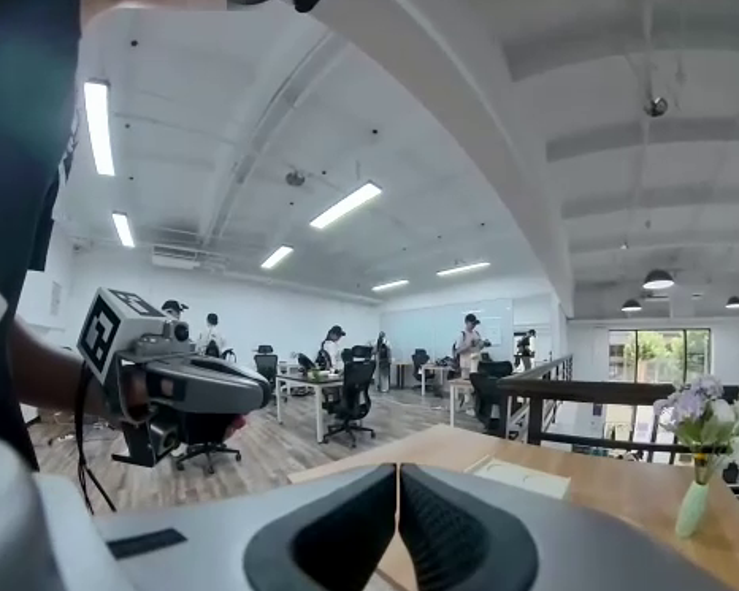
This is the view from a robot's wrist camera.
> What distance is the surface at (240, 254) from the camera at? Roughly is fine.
5.5 m
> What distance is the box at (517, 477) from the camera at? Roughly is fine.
0.4 m
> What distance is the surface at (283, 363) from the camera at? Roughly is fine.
5.6 m
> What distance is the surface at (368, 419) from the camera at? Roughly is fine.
3.6 m
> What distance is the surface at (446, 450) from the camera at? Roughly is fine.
0.8 m
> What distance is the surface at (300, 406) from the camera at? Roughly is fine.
4.5 m
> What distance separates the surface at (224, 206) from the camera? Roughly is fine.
4.0 m
